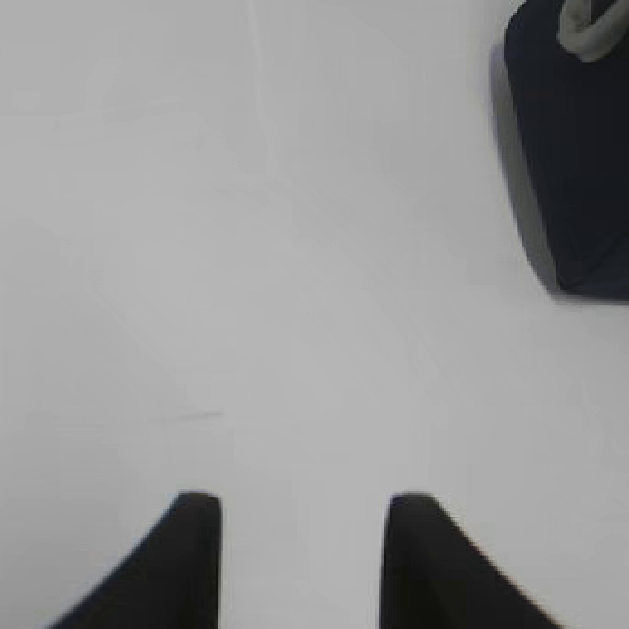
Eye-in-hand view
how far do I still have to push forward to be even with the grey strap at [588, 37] 38.9 centimeters.
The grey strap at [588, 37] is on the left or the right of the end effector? Right.
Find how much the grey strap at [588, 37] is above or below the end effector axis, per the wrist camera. 5.5 centimeters up.
